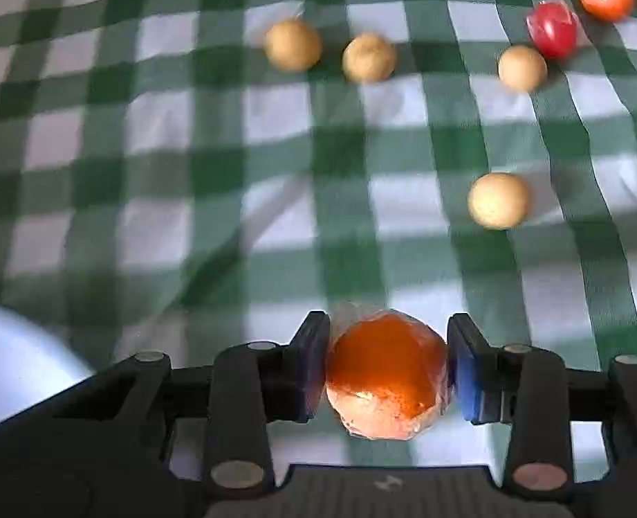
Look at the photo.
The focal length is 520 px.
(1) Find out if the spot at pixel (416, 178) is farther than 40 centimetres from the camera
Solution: no
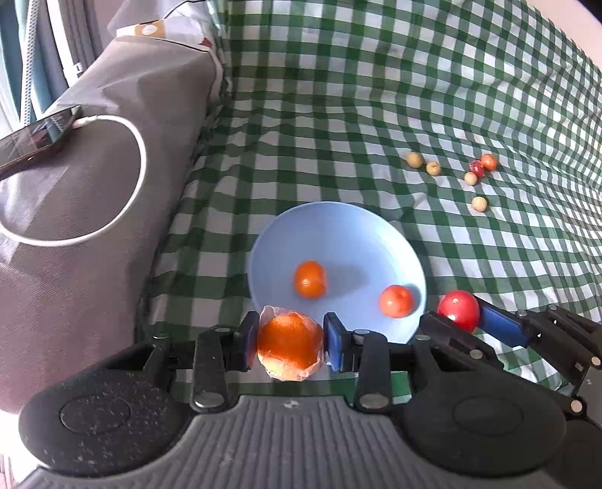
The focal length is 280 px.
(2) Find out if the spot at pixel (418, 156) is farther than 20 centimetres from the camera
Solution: yes
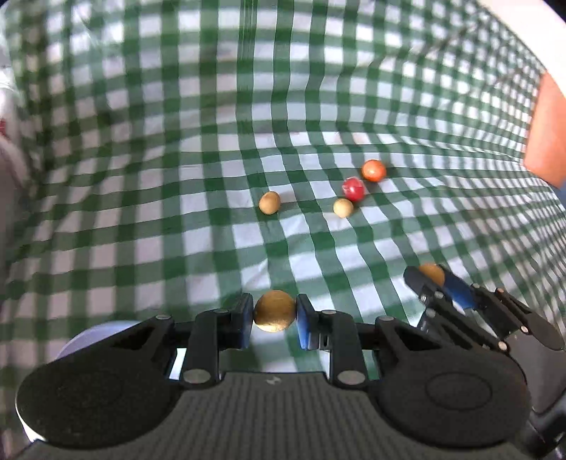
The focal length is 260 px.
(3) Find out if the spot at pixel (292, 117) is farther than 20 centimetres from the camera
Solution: yes
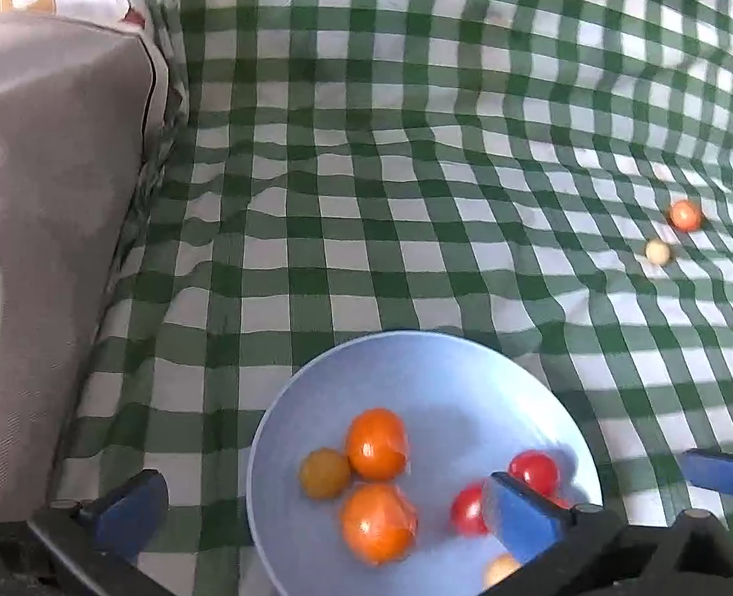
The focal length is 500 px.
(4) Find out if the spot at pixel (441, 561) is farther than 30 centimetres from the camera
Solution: no
